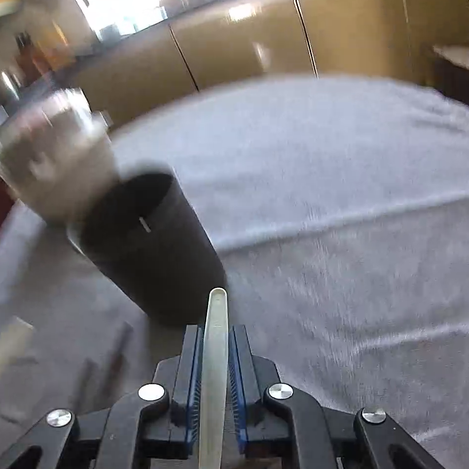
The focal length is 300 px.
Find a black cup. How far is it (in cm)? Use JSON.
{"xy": [144, 236], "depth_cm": 15.6}
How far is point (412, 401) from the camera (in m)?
0.138
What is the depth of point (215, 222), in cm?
29.5
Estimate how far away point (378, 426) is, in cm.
6.1
